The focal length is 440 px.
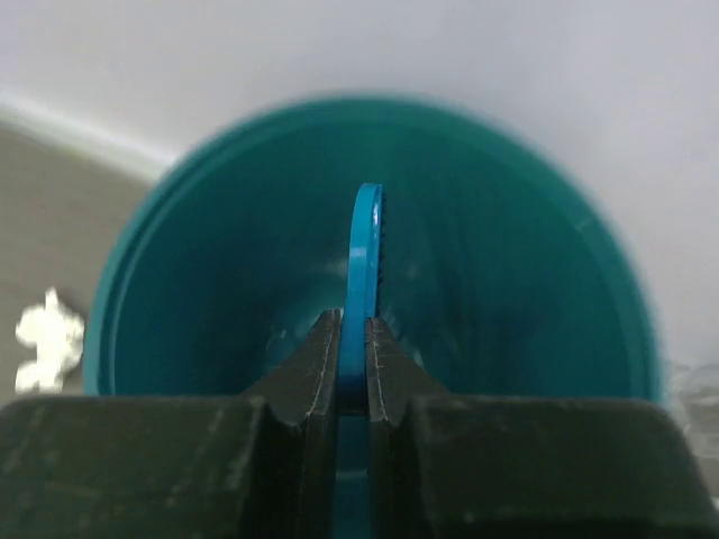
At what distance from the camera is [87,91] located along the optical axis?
42.9 centimetres

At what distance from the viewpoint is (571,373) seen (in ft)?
0.70

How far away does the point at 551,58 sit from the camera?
9.29 inches

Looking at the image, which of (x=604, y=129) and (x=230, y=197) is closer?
(x=230, y=197)

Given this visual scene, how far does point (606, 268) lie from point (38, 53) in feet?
1.63

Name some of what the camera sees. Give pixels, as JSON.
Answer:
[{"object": "brush", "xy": [367, 247]}]

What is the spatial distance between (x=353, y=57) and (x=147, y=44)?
17.5 cm

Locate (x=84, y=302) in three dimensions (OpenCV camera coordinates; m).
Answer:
(-0.284, 0.035, 0.448)

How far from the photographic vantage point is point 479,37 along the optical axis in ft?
0.79

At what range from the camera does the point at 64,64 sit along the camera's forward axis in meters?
0.40

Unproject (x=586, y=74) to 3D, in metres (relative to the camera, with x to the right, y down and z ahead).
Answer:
(0.122, -0.105, 0.236)

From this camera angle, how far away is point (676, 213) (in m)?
0.30

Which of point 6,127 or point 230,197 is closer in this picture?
point 230,197

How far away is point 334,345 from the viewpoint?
0.11m

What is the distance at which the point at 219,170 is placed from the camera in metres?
0.20

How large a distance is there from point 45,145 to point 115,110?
0.467ft

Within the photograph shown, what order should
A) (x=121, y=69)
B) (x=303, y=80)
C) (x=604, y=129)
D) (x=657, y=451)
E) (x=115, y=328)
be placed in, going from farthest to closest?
1. (x=121, y=69)
2. (x=303, y=80)
3. (x=604, y=129)
4. (x=115, y=328)
5. (x=657, y=451)

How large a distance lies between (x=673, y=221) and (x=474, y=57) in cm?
18.5
